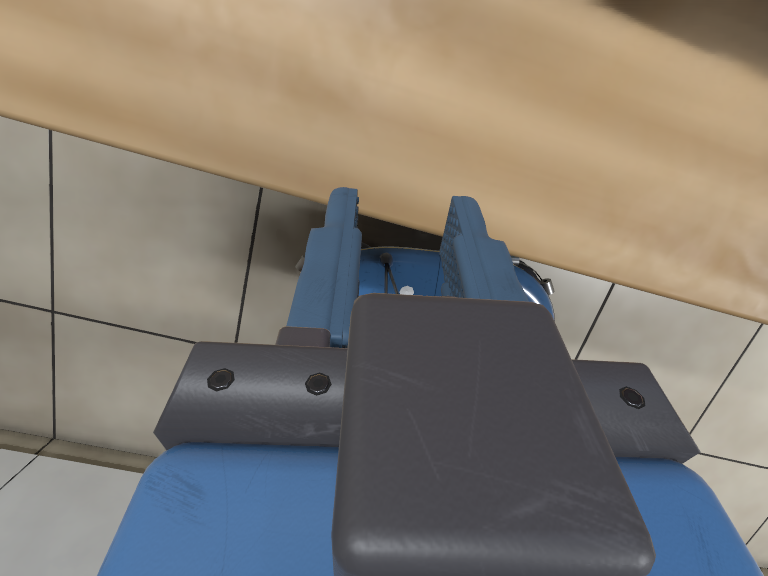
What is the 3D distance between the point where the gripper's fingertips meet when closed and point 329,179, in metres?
0.063

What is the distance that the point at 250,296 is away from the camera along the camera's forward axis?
3.417ft

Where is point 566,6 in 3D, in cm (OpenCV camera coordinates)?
(8.6, -13.3, 17.5)

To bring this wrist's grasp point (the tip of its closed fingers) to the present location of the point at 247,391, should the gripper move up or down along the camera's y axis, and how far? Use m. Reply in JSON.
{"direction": "down", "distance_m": 0.047}

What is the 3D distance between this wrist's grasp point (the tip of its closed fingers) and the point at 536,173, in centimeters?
9.3

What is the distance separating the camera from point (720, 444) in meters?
1.271

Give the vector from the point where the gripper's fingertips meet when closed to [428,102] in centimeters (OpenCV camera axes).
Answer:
(1.5, -6.6, 3.1)

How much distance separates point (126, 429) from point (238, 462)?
1.436 meters

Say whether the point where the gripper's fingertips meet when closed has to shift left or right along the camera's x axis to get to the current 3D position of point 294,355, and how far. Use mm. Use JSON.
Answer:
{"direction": "left", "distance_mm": 25}

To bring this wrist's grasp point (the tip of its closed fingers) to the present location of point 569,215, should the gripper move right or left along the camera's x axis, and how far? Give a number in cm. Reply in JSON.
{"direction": "right", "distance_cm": 9.7}

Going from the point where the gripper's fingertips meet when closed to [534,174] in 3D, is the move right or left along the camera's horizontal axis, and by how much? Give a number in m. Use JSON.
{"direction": "right", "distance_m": 0.074}

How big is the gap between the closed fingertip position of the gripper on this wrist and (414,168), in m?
0.055

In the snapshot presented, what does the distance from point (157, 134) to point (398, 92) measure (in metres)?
0.124

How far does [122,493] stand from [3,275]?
0.678m

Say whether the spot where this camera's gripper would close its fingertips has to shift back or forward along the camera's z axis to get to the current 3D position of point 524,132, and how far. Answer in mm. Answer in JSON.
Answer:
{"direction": "forward", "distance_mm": 37}

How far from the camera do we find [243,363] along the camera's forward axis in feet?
0.233

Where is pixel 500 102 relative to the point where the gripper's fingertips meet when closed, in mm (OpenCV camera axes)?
(52, -66, 32)

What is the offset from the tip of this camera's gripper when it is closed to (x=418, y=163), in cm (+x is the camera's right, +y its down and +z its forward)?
(1.1, -3.8, 4.1)

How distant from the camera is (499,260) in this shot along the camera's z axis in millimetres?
117

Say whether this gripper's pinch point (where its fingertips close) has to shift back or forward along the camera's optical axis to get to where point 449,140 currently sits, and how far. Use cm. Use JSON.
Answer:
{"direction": "forward", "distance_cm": 3.7}
